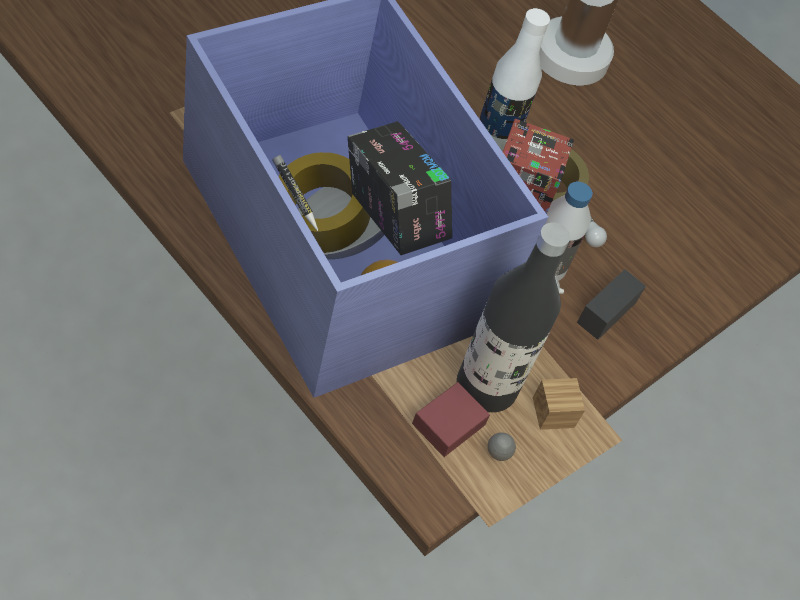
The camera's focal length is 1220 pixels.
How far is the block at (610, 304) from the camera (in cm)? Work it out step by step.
Real size ≈ 9.3 cm
Edge pixels: (585, 329), (637, 279)
Size in pixels = √((637 − 585)² + (329 − 279)²) = 72 px
Distance from the camera = focal length × real size ÷ size in pixels = 1220 × 9.3 ÷ 72 = 157.6 cm
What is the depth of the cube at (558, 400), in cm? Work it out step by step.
Real size ≈ 5.8 cm
Edge pixels: (557, 379), (560, 428)
Size in pixels = √((560 − 557)² + (428 − 379)²) = 49 px
Distance from the camera = focal length × real size ÷ size in pixels = 1220 × 5.8 ÷ 49 = 144.4 cm
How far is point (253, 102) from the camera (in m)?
1.534
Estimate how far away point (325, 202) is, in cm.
151.1
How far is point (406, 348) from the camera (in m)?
1.427
